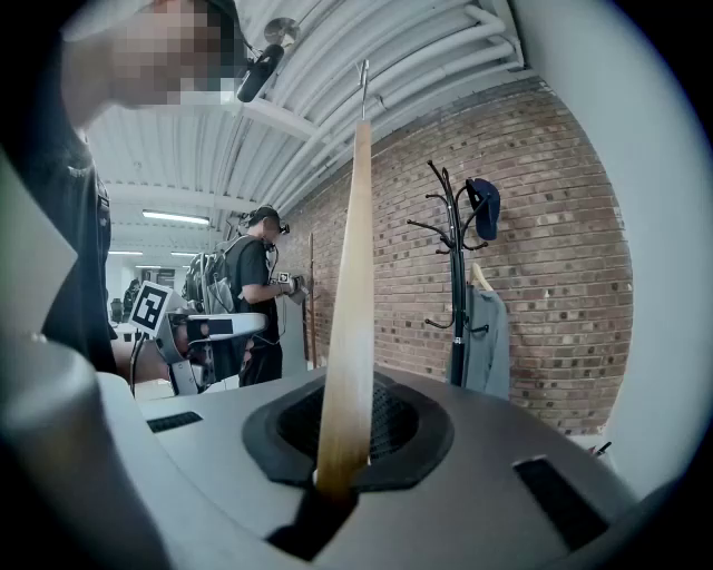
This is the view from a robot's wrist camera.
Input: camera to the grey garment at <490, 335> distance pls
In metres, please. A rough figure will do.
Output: 0.44 m
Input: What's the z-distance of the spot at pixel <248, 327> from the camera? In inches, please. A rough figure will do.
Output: 8 in
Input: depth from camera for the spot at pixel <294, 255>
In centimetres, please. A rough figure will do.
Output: 233 cm
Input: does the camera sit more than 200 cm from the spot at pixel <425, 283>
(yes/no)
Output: No
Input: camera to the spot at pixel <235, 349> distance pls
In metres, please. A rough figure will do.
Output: 0.21 m
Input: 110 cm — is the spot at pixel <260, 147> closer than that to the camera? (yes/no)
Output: No
